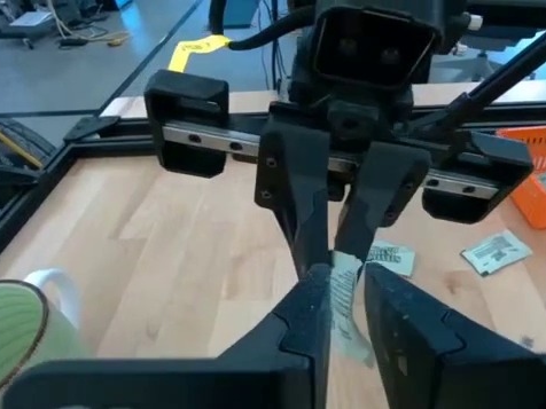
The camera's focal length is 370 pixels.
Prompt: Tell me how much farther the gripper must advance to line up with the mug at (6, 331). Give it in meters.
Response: 0.102 m

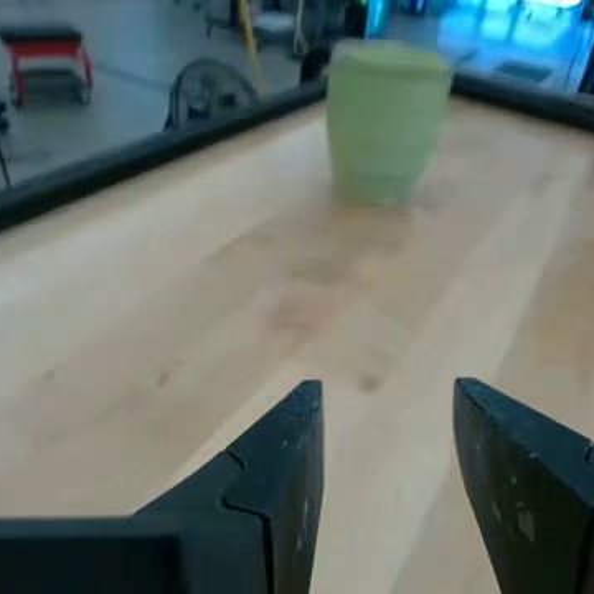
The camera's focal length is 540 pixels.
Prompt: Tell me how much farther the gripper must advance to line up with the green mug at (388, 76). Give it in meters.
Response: 0.279 m

